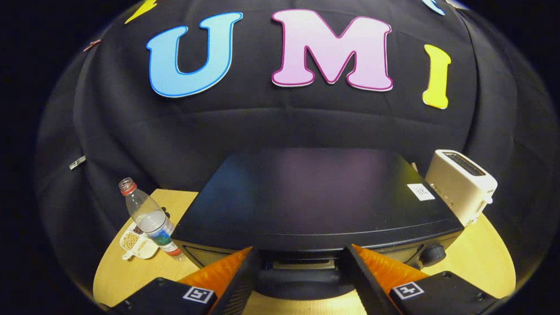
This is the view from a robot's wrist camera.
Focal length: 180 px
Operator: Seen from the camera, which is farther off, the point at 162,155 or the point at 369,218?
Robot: For the point at 162,155 versus the point at 369,218, the deeper object is the point at 162,155.
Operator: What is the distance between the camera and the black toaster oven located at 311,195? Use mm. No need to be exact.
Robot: The camera is separated from the black toaster oven located at 311,195 by 196 millimeters.
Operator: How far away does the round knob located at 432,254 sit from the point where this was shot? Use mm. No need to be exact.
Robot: The round knob located at 432,254 lies at roughly 116 millimeters from the camera.
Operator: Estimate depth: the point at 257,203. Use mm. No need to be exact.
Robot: From where the picture was taken, the point at 257,203 is about 189 millimeters away.
